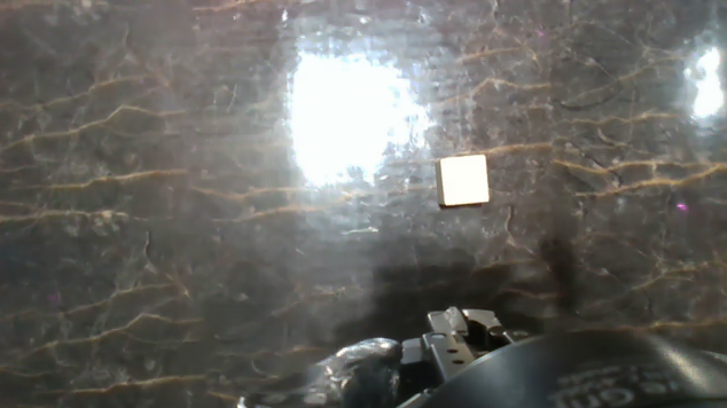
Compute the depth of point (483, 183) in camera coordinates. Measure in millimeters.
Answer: Roughly 338 mm.
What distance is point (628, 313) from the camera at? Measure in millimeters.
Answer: It's 366 mm away.
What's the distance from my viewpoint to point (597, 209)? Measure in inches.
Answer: Maybe 14.4 in.
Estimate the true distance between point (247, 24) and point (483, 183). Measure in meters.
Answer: Roughly 0.197 m in a straight line.
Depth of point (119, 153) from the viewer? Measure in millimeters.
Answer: Depth: 370 mm.
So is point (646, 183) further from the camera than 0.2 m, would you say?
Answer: Yep.
